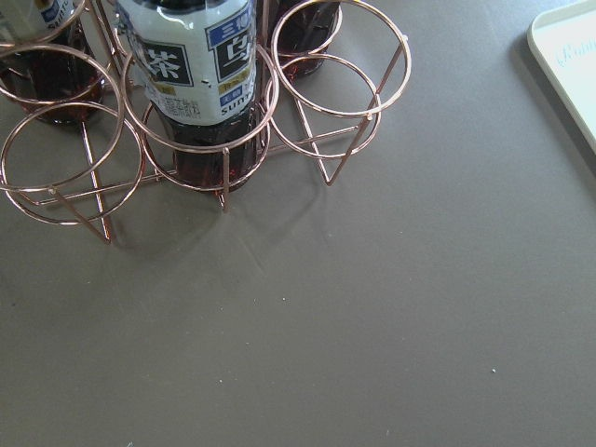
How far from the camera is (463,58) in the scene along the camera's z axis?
0.427 m

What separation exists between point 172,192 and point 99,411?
165 mm

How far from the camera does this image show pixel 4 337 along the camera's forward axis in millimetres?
297

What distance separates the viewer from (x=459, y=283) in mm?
361

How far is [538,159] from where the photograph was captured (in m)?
0.408

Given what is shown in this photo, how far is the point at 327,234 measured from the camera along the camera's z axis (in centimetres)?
35.5

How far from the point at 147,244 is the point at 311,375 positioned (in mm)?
158

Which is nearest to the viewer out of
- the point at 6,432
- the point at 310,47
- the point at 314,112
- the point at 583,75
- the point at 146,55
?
the point at 146,55

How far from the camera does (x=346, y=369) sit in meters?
0.328

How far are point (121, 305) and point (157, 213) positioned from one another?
7.4 centimetres

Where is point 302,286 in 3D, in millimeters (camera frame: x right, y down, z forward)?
(3, 47, 340)

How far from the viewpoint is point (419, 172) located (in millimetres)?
384

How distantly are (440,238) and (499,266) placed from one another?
56mm

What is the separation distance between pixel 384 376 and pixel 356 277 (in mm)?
78

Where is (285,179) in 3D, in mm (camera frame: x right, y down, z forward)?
(-11, -39, 362)

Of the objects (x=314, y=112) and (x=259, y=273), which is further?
(x=314, y=112)

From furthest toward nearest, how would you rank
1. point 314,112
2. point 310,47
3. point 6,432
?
point 314,112, point 310,47, point 6,432

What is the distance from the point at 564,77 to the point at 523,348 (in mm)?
278

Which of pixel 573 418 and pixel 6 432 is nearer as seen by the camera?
pixel 6 432

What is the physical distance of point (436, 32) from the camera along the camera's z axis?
0.431m

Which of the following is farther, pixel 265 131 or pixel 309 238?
pixel 309 238

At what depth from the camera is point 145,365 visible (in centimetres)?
30.7

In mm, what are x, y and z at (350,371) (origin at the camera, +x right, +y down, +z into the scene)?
(39, 110, 328)
